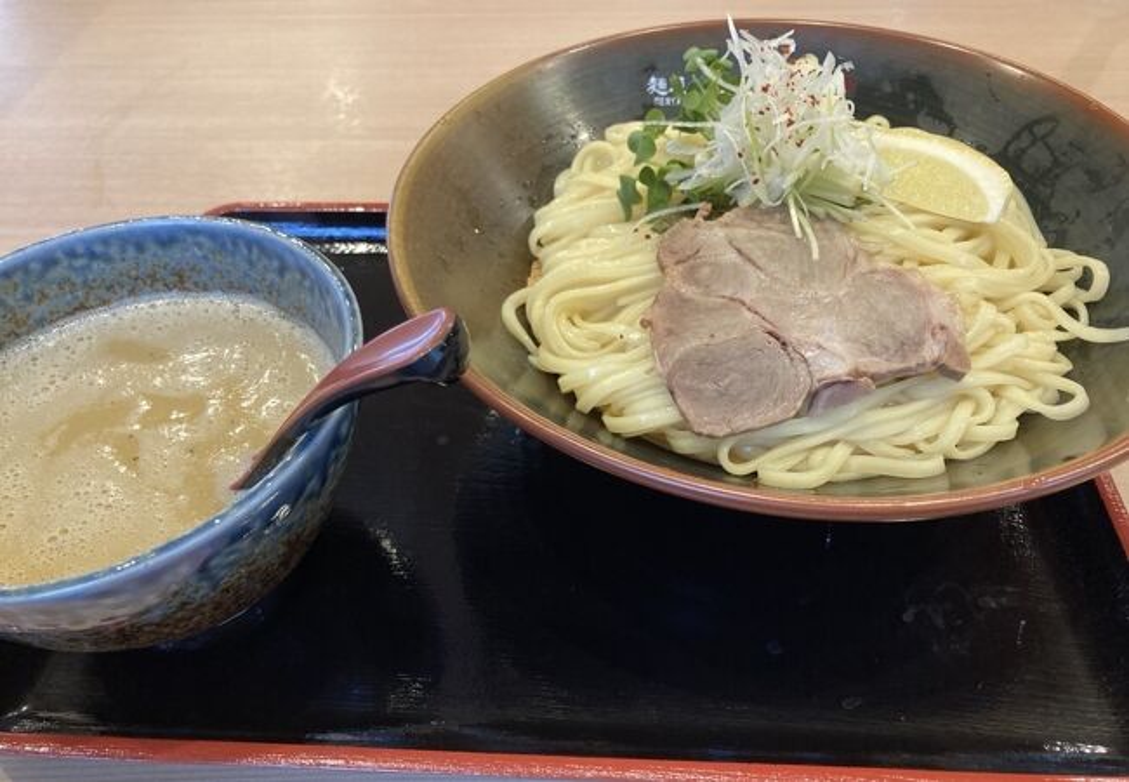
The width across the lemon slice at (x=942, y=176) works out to 2.7 cm.
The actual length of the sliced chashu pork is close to 9.8 cm.
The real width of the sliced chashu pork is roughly 6.4 cm.
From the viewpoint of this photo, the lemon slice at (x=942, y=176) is 45.7 cm away.
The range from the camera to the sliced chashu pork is 40.8 cm.
